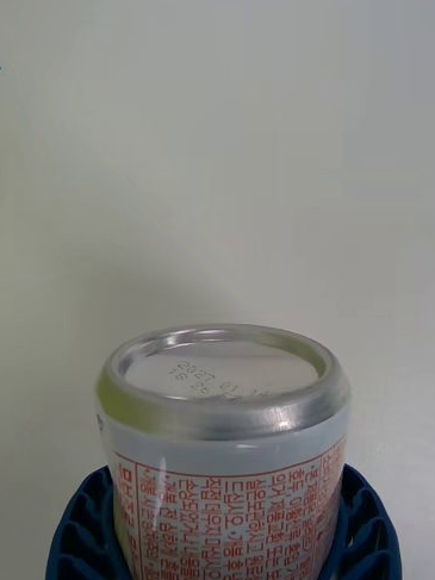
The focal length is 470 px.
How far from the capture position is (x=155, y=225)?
0.690 ft

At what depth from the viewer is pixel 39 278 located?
0.21m

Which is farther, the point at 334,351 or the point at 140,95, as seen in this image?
the point at 140,95

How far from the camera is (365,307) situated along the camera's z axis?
19.4 cm

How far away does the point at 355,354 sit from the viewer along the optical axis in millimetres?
191

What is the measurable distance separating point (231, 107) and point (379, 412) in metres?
0.15

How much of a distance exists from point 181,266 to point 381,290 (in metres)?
0.09

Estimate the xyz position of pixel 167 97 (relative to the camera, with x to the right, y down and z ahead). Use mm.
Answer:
(-23, -90, 221)

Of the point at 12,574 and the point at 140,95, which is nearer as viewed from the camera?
the point at 12,574

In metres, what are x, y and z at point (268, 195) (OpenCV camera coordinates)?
(0.023, -0.041, 0.207)

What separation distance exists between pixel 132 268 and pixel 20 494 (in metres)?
0.11

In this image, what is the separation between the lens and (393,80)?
21.1cm

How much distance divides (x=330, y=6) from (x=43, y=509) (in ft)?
0.85

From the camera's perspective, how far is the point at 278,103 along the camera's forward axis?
215 mm

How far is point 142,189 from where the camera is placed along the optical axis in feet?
0.70

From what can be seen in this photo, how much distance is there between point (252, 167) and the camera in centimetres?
21.0

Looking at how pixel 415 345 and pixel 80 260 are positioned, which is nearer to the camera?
pixel 415 345
